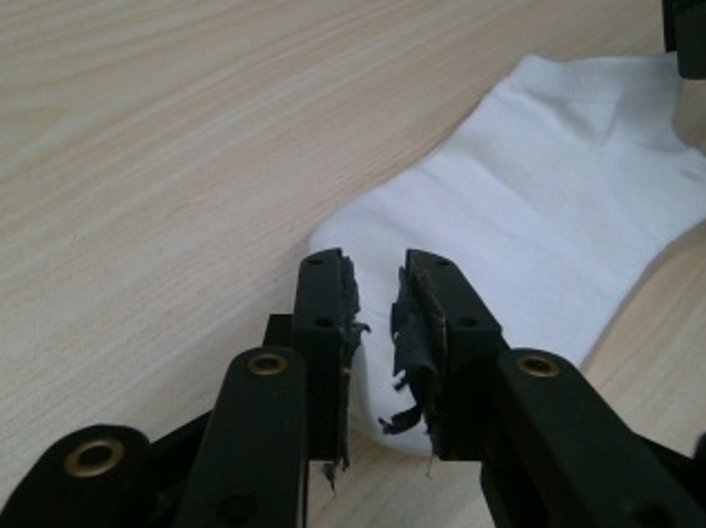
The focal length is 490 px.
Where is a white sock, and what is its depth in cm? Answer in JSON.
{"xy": [562, 186], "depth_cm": 18.0}
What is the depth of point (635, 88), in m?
0.193
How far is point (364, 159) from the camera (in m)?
0.179
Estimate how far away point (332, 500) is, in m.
0.120
